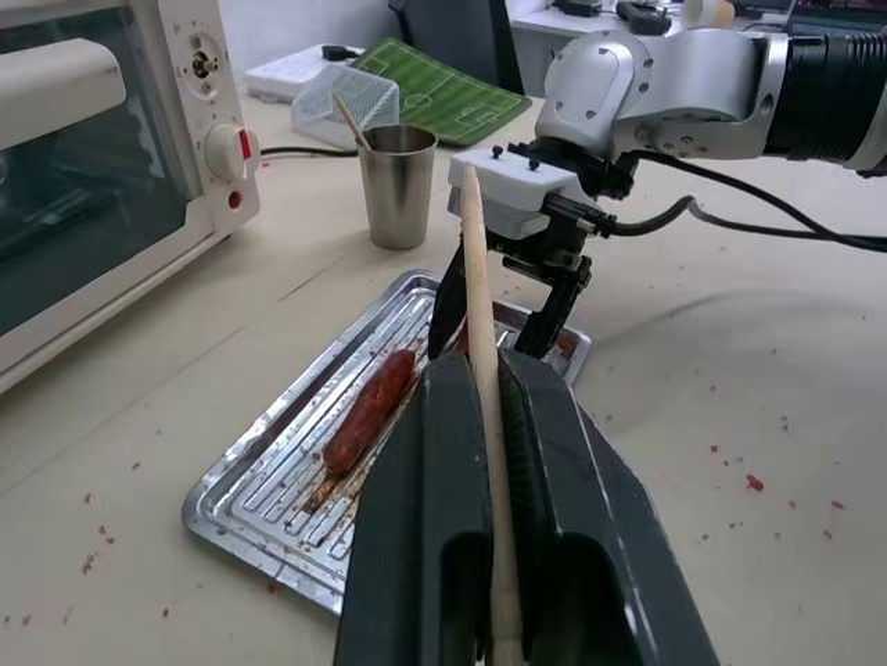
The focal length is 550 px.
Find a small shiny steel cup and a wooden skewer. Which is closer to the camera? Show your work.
Small shiny steel cup: at (398, 167), depth: about 40.5 cm
Wooden skewer: at (506, 623), depth: about 6.6 cm
Depths: 6.6 < 40.5
Closer to the camera: wooden skewer
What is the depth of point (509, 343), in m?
0.347
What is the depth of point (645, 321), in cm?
38.0
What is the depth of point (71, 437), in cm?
28.9
